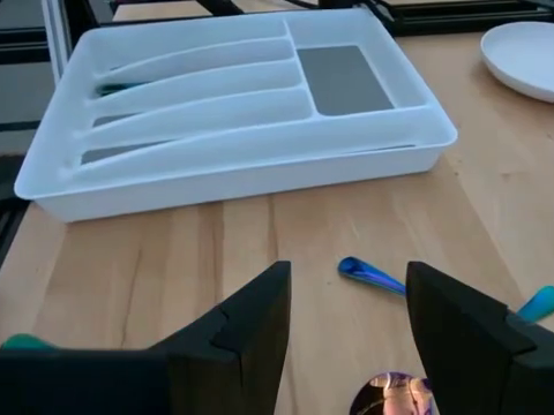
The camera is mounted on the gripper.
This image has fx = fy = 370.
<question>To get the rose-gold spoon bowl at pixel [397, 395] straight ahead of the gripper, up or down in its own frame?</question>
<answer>down</answer>
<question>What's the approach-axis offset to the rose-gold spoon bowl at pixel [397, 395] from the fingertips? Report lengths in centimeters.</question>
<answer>7.6</answer>
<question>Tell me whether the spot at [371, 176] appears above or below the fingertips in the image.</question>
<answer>above</answer>
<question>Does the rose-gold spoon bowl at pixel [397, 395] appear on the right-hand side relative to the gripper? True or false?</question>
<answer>true</answer>
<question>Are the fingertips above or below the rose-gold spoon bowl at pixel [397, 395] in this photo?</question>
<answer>above</answer>
